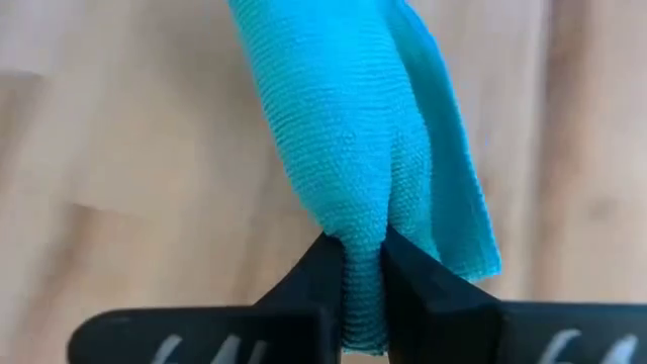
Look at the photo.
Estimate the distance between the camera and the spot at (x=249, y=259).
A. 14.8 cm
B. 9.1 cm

B

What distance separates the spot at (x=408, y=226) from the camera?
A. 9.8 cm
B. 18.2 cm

A

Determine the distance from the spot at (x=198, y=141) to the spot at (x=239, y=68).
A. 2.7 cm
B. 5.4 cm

A

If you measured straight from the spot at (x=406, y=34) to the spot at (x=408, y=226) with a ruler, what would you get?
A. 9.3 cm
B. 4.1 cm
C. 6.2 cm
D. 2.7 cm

C

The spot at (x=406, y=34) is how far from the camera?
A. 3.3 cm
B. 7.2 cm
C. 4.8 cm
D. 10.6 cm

D

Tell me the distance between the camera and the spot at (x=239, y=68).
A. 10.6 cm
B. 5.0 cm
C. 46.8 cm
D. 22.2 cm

A

